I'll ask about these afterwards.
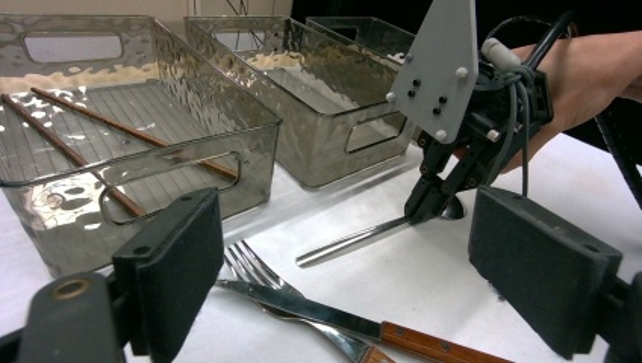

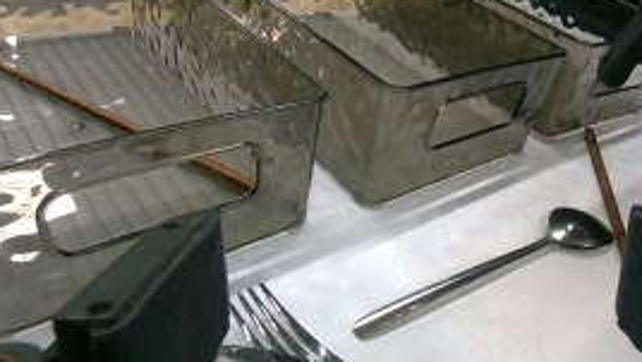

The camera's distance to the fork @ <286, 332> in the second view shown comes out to 0.220 m.
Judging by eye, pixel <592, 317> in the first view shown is 0.065 m from the camera.
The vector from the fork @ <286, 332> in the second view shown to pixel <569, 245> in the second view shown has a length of 0.172 m.
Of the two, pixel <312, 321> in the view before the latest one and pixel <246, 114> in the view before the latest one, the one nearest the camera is pixel <312, 321> in the view before the latest one.
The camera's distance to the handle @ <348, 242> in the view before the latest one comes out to 0.256 m.
